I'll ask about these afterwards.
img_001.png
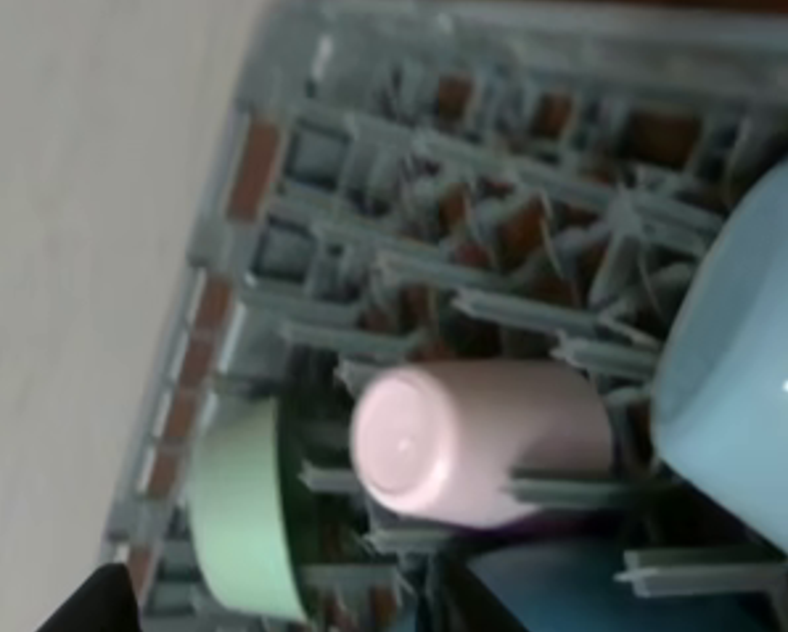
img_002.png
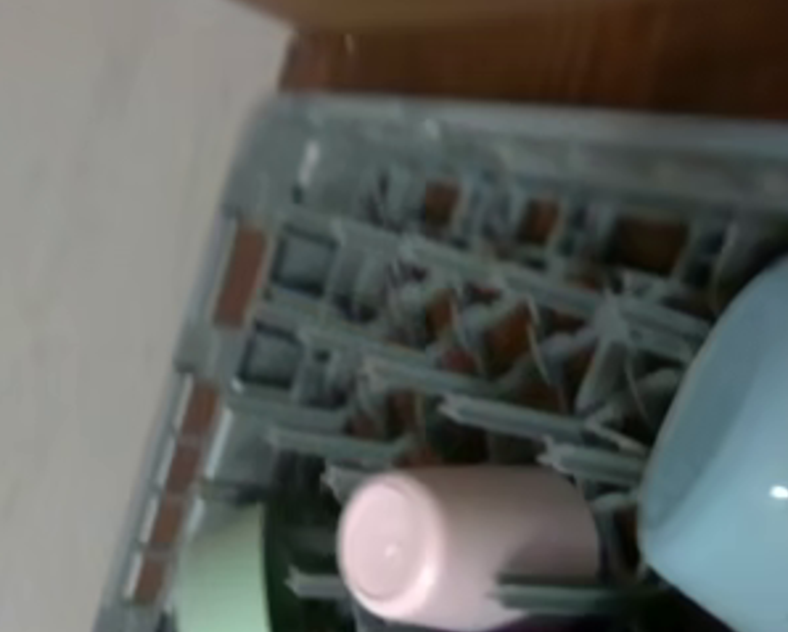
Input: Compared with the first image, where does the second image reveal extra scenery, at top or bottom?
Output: Top.
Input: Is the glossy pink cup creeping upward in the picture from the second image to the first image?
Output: Yes.
